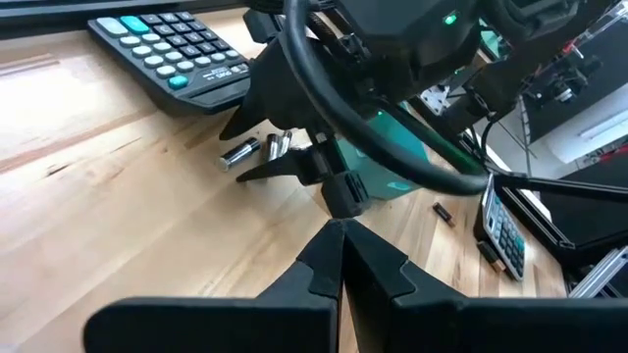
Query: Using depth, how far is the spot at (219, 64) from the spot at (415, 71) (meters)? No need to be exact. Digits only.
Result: 0.19
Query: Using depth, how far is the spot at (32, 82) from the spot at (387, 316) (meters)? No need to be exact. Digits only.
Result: 0.29
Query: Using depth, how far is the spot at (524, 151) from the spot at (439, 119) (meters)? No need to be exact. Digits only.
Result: 4.73
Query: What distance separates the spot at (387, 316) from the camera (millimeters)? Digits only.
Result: 62
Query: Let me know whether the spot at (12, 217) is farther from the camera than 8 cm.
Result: yep
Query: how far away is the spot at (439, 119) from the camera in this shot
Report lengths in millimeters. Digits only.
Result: 605
